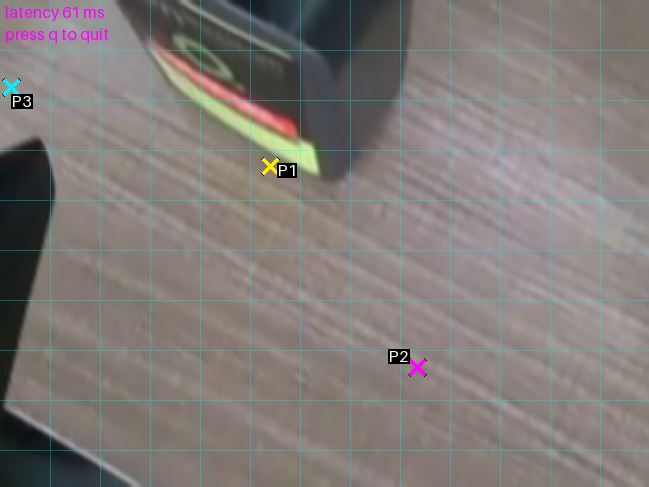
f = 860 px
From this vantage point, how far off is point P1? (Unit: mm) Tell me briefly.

Close to 250 millimetres.

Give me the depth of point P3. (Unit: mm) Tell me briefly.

255 millimetres or so.

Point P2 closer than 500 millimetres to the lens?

yes

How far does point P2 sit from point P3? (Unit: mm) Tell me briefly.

147 millimetres

